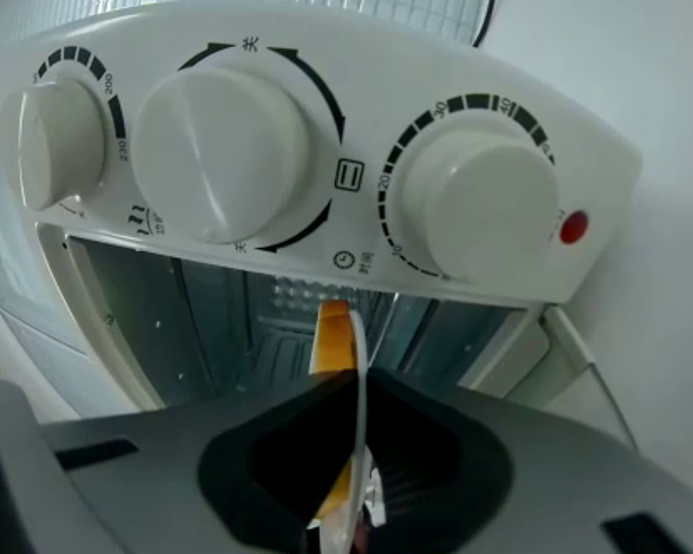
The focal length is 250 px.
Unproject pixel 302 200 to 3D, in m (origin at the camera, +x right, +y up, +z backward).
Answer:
(-0.011, 0.019, -0.060)

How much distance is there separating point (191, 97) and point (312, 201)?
35 millimetres

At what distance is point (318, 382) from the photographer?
0.094 metres

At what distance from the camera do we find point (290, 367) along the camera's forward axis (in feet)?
1.291

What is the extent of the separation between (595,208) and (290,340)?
43.3cm

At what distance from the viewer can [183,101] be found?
36 mm

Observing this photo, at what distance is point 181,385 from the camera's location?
19.9cm

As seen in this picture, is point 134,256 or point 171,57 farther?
point 134,256

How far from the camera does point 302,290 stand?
39.7 centimetres

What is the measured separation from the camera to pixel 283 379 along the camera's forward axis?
1.227ft

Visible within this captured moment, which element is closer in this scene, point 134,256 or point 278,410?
point 278,410

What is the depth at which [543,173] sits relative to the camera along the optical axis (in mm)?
42

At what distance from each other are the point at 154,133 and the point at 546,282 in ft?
0.413

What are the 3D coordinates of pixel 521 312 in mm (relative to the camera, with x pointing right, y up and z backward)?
(82, -18, -105)

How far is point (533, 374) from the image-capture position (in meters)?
0.102

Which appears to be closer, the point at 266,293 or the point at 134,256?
the point at 134,256

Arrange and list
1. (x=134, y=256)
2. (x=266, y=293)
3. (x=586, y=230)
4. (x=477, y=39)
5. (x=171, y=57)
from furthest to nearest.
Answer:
1. (x=266, y=293)
2. (x=477, y=39)
3. (x=134, y=256)
4. (x=586, y=230)
5. (x=171, y=57)

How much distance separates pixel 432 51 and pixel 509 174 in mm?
33

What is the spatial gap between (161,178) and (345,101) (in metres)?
0.043

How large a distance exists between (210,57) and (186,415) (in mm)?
91

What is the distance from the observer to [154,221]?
64 mm

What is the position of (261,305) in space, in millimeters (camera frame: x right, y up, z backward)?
(-140, -48, -410)

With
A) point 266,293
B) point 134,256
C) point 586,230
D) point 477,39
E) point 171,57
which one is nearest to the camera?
point 171,57
